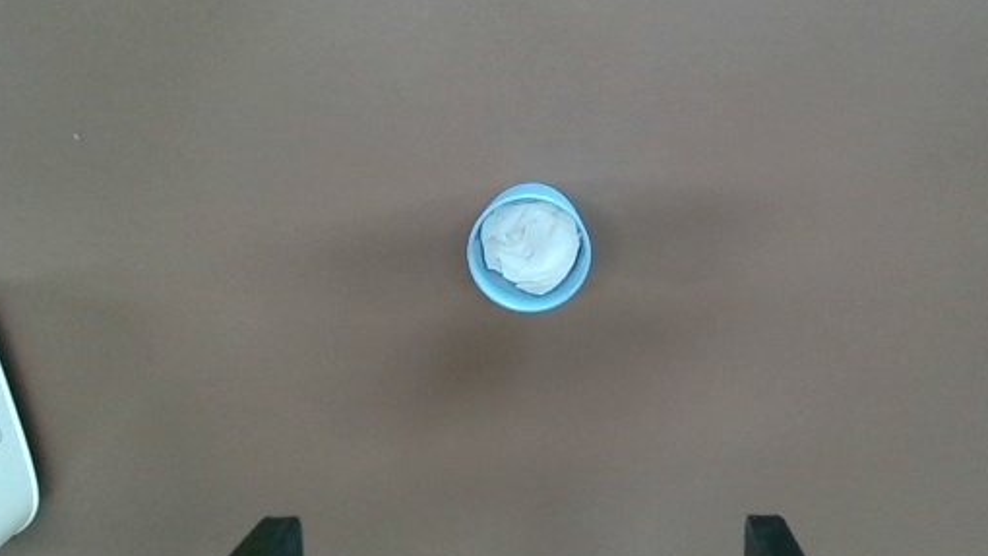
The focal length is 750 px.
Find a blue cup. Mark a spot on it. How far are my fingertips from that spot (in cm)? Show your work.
Where the fingertips would meet: at (526, 532), depth ≈ 16.4 cm
Blue cup: at (493, 283), depth ≈ 50.6 cm
Ahead = object depth - fingertip depth = 50.6 - 16.4 = 34.2 cm
Right of the fingertips ≈ -4.4 cm
Down from the fingertips ≈ -3.9 cm
Straight-line distance = √(ahead² + right² + down²) = √(34.2² + (-4.4)² + (-3.9)²) = 34.7 cm
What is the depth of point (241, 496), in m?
0.638
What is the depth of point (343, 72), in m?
0.548
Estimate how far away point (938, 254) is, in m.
0.603
